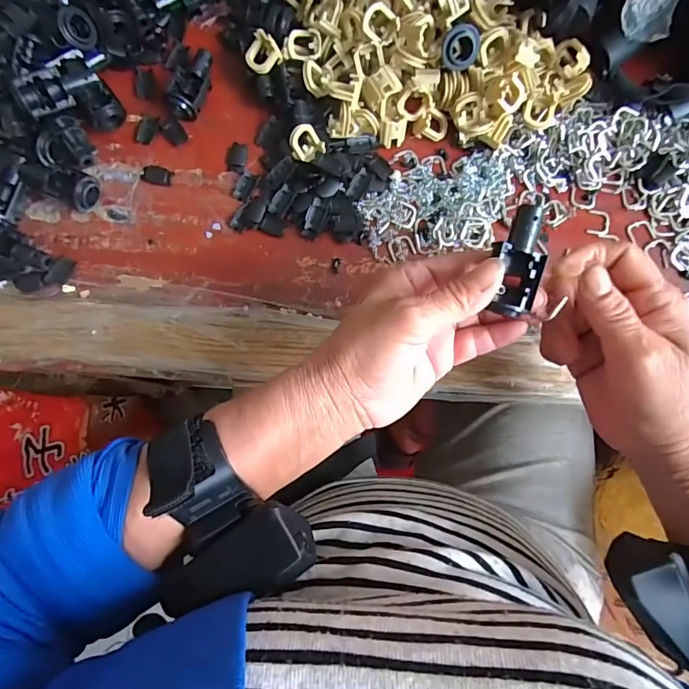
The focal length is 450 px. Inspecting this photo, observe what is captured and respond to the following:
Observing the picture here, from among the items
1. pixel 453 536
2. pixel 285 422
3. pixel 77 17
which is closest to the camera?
pixel 285 422

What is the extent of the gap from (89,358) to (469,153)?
316 millimetres

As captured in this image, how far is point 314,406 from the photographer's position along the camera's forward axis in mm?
214

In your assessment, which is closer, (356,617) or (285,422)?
(356,617)

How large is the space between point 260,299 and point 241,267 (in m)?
0.03

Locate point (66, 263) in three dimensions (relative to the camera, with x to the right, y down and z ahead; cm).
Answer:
(-20.5, -5.9, 33.2)

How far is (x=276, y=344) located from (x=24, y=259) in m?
0.19

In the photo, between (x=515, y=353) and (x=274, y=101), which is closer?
(x=515, y=353)

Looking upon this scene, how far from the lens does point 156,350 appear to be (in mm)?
311

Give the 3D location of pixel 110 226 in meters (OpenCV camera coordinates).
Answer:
(-0.178, -0.089, 0.341)

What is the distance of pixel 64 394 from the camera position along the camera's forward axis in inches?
29.00

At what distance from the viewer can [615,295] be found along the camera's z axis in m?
0.22

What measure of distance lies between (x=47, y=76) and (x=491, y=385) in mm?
376

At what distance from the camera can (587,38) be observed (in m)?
0.33

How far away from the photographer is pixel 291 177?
0.34m

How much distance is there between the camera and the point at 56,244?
33.8 cm

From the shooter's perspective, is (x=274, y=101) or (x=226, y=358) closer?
(x=226, y=358)

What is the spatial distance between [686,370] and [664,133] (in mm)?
236

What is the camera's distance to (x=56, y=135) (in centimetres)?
33.0

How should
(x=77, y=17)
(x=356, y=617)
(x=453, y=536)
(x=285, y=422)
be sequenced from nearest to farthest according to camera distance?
(x=356, y=617) → (x=285, y=422) → (x=453, y=536) → (x=77, y=17)

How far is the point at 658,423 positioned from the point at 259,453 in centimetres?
19.0

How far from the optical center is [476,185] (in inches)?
13.28

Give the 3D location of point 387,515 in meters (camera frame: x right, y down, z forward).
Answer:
(0.028, 0.112, 0.295)
